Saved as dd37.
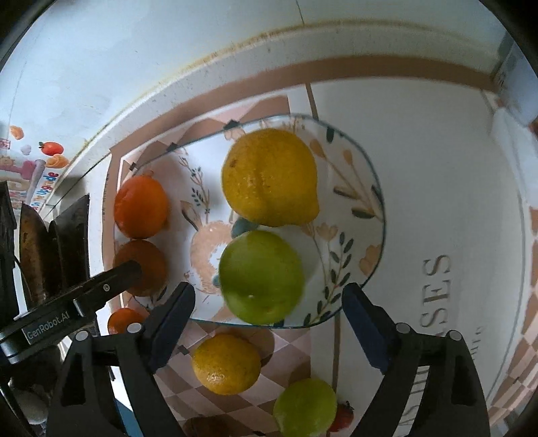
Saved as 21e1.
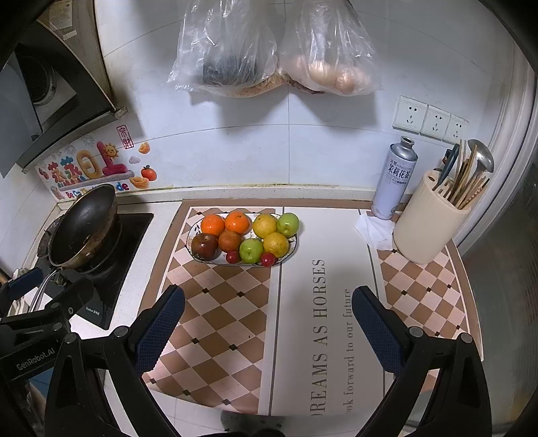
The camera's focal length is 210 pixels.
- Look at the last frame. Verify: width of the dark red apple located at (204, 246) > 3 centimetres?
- Yep.
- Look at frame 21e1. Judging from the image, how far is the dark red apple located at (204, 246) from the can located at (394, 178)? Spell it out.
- Forty-nine centimetres.
